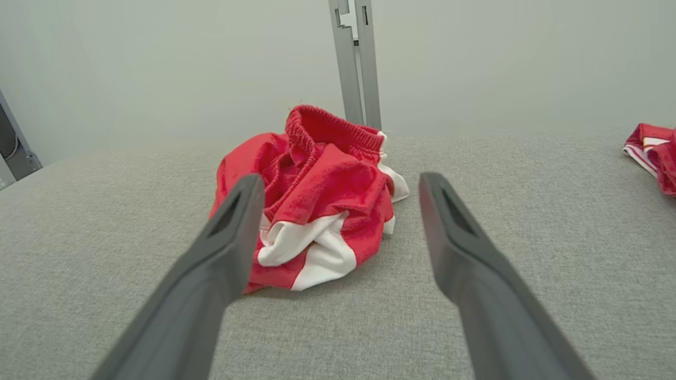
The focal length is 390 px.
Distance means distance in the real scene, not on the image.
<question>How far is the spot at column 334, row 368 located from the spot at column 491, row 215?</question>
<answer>~18.0 centimetres.</answer>
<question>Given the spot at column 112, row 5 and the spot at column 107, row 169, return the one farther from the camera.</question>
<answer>The spot at column 112, row 5.</answer>
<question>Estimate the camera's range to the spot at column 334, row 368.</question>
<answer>~24.3 centimetres.</answer>
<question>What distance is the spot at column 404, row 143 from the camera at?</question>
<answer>~48.0 centimetres.</answer>
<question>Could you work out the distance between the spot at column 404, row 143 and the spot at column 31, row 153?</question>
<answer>~123.0 centimetres.</answer>
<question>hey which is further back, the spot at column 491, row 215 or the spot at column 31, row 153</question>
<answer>The spot at column 31, row 153.</answer>
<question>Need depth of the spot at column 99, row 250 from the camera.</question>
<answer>~37.1 centimetres.</answer>
